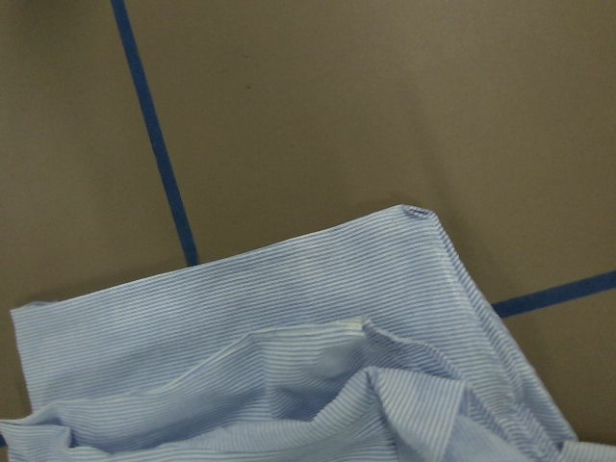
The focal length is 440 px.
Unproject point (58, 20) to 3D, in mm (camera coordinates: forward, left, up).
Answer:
(325, 184, 153)

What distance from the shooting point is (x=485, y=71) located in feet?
0.888

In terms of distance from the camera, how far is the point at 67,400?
294 mm

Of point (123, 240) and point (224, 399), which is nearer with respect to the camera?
point (224, 399)

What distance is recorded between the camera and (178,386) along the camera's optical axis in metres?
0.266

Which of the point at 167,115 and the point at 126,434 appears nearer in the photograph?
the point at 126,434

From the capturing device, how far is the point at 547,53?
26.5cm

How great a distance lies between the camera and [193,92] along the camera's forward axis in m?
0.304

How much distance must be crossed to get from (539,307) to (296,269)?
14.5 centimetres

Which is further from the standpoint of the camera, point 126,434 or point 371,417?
point 126,434

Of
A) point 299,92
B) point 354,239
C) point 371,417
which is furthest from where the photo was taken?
point 299,92

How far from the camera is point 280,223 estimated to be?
0.949ft

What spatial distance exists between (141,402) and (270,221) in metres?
0.138

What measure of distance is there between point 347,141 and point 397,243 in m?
0.073

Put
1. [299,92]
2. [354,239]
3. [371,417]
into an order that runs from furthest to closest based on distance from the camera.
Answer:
[299,92] > [354,239] > [371,417]

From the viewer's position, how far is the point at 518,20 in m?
0.268

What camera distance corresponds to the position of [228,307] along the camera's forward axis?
11.47 inches

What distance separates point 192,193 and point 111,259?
7.5cm

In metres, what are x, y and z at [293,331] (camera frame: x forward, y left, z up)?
(0.259, 0.009, -0.059)

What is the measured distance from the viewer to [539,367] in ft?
0.850

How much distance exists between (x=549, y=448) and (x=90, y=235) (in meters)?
0.319

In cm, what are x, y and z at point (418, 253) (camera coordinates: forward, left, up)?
(26.1, -6.4, -1.4)

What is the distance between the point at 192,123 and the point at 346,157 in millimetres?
109
